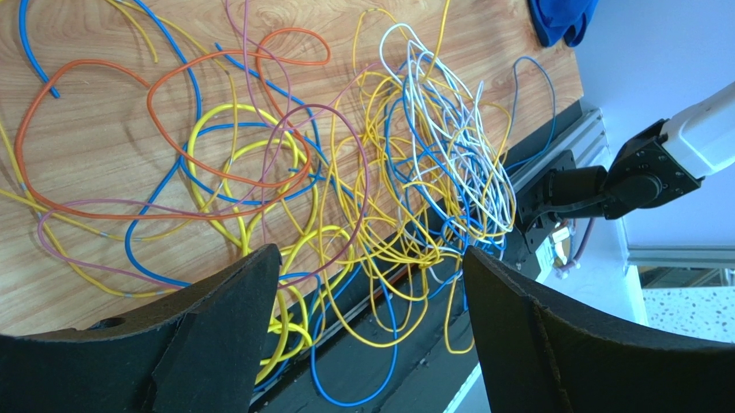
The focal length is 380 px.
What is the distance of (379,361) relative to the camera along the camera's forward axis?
267 millimetres

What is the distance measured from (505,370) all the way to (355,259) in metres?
0.169

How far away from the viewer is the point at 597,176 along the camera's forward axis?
1.376 ft

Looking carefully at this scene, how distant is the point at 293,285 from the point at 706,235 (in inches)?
29.64

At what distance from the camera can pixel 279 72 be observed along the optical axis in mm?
235

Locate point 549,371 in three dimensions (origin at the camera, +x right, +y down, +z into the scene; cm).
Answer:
(3.7, 3.4, 7.5)

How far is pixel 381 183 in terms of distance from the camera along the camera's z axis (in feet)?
0.935

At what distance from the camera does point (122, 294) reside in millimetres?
170

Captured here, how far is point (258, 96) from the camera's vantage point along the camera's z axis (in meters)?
0.224

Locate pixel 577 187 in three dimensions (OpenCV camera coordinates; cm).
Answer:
(24.4, -2.2, 43.1)

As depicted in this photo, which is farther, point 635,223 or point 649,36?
point 635,223

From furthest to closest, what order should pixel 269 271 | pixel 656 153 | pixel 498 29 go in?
pixel 498 29 > pixel 656 153 > pixel 269 271

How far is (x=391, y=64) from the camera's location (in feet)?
0.996

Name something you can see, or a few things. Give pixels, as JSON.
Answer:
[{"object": "tangled cables", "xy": [414, 172]}]

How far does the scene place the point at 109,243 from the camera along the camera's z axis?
16.9 cm

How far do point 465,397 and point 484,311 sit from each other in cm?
26.0

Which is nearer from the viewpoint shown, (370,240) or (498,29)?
(370,240)

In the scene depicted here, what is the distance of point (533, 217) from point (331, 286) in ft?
0.932
